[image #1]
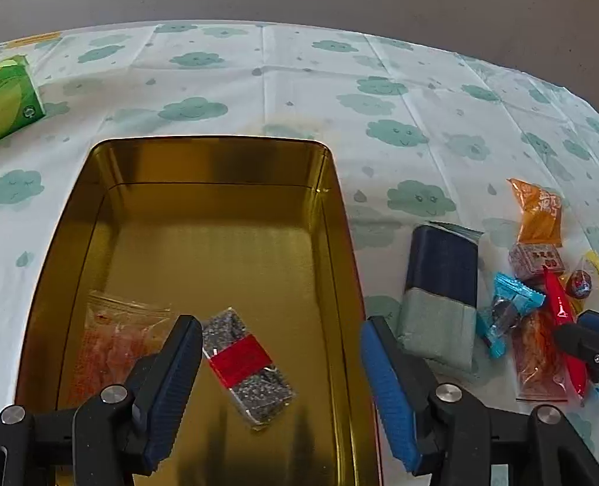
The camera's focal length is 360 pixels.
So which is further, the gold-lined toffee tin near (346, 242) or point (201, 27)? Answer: Point (201, 27).
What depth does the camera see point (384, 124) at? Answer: 366 mm.
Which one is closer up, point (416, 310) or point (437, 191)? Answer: Point (416, 310).
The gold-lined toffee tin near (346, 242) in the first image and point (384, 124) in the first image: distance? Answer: 215 mm.
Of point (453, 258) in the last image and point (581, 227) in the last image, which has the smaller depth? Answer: Point (453, 258) in the last image.
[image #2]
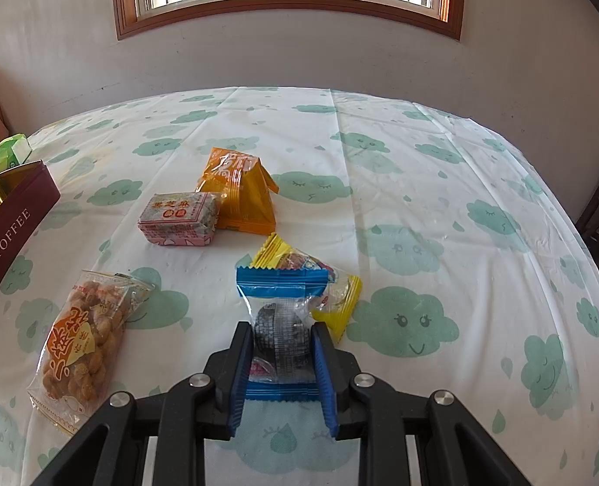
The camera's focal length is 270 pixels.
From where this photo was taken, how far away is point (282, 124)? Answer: 312 mm.
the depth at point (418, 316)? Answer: 138 mm.
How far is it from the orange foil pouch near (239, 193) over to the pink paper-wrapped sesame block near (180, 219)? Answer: 43 mm.
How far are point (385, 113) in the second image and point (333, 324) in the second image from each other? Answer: 374 mm.
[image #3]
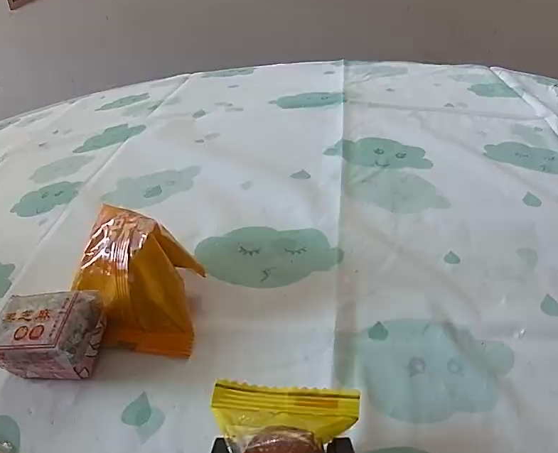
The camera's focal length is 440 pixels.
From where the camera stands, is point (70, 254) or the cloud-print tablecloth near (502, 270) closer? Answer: The cloud-print tablecloth near (502, 270).
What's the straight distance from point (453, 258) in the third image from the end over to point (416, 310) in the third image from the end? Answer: 58 mm.
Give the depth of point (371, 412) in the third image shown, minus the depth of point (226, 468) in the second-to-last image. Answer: 50 mm.
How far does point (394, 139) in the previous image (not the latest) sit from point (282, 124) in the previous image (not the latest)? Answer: 141 mm.
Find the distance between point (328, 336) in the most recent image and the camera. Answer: 158 mm.
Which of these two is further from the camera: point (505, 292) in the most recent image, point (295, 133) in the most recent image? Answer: Point (295, 133) in the most recent image.
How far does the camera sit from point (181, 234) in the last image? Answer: 225 mm.
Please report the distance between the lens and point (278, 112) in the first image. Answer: 352 mm.
